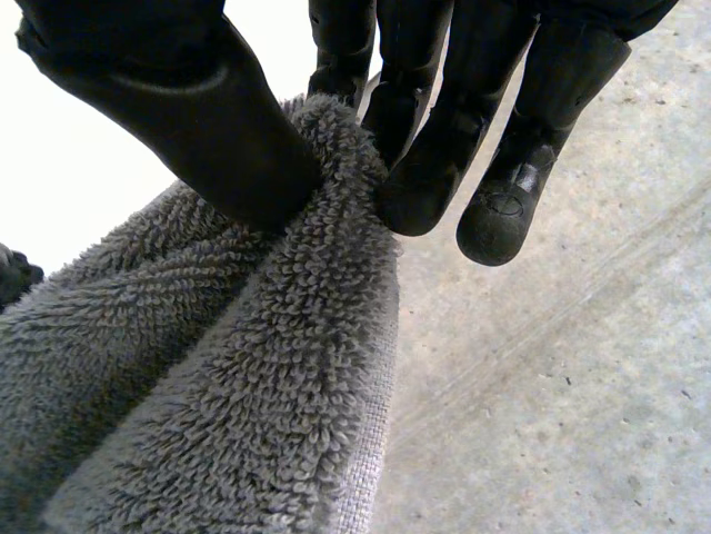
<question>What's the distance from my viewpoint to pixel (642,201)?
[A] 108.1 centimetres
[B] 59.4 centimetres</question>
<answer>B</answer>
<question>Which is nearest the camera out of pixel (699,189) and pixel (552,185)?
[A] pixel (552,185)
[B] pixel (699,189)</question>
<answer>B</answer>
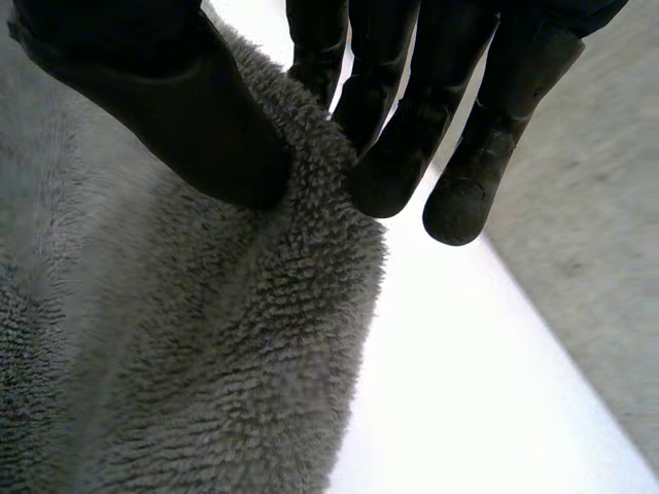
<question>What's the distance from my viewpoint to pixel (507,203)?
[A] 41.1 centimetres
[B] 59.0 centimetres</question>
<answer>B</answer>
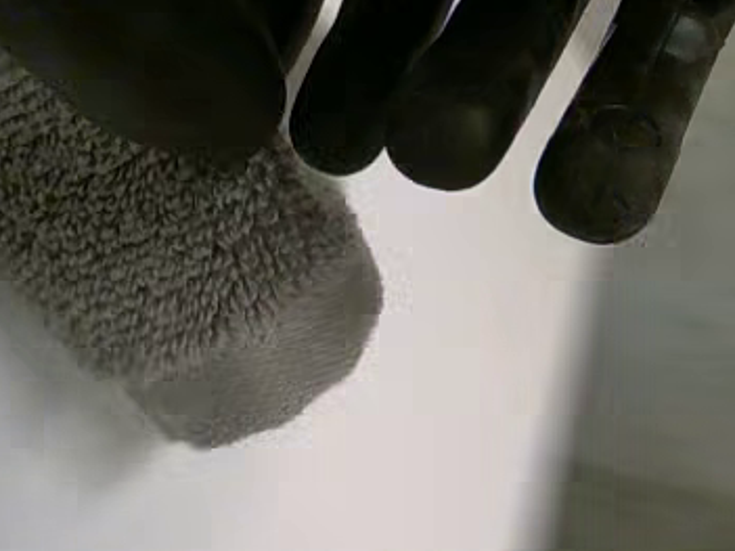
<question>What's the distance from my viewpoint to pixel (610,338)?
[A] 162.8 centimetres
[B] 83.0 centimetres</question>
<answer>B</answer>
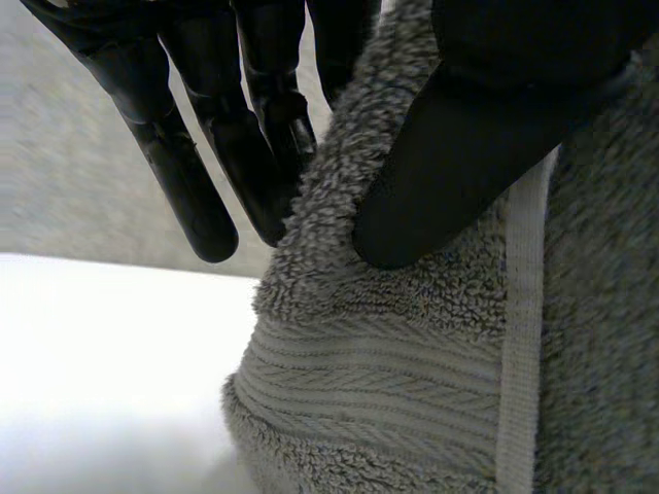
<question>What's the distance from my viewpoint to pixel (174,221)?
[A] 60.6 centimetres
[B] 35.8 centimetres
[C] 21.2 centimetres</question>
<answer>A</answer>
